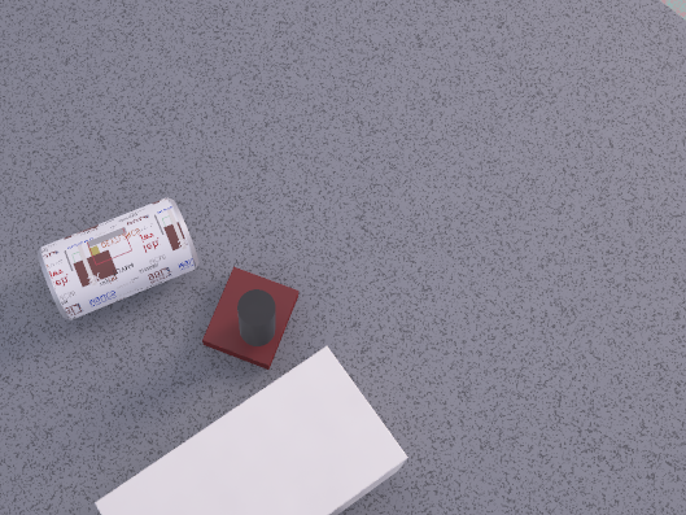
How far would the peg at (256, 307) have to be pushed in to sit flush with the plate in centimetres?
6
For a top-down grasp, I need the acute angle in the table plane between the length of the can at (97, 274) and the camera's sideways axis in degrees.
25
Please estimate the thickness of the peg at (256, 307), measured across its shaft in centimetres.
3
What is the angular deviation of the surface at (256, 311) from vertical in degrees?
90
